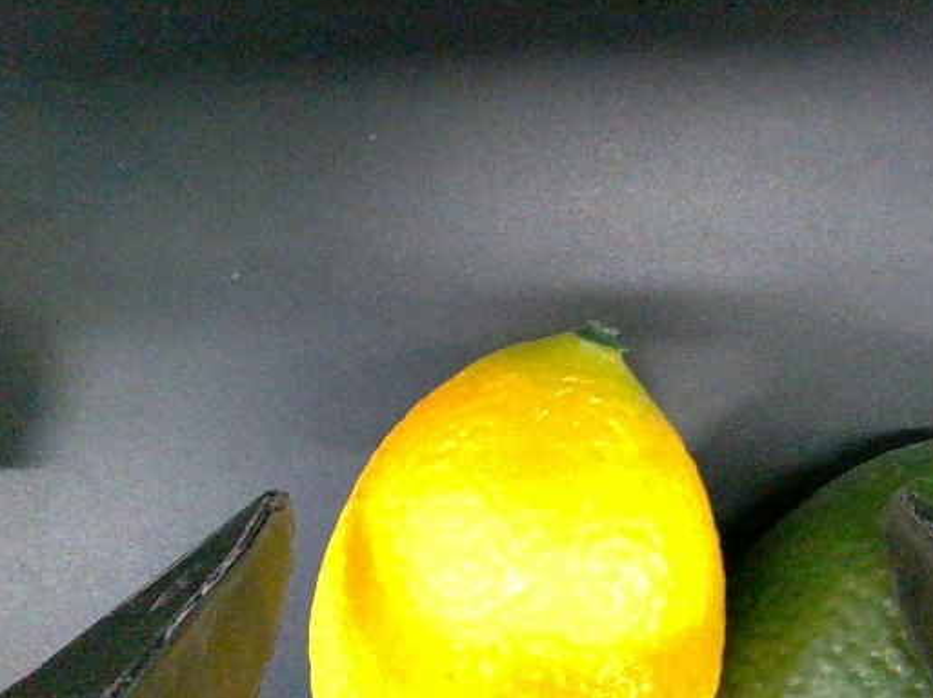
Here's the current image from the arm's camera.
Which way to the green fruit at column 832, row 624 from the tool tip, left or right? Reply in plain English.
The green fruit at column 832, row 624 lies to the gripper's right.
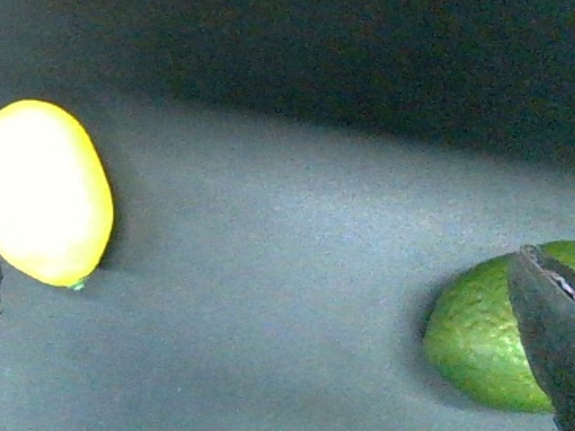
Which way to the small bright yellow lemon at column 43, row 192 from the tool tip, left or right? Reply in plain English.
The small bright yellow lemon at column 43, row 192 lies to the gripper's left.
